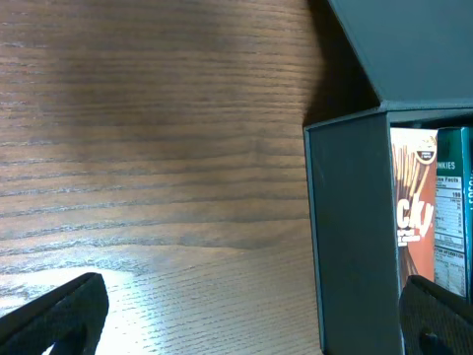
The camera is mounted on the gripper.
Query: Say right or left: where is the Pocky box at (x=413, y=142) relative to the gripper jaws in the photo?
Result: right
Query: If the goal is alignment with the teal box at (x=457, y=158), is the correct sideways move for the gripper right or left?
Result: right
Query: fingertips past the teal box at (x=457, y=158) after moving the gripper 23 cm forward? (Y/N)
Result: Y
